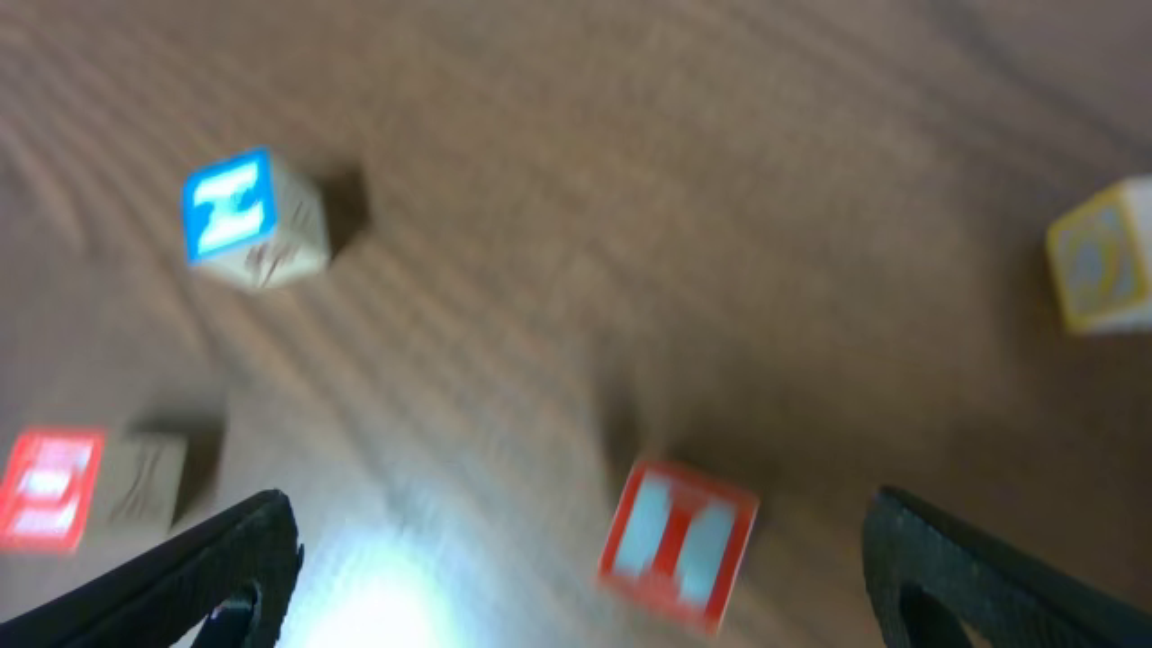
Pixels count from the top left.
Operator: If you use the block located at column 686, row 513 as a reference, is the cube located at column 254, row 207 on the left or the right in the photo?
Robot: Left
Operator: If the robot picked up the cube located at column 254, row 207, which way would it have to carry it in the image to reach the block located at column 686, row 513, down or up?
Robot: Down
Operator: Based on the image, is the block located at column 686, row 513 less than 6 cm across? Reply YES or NO.
Robot: YES
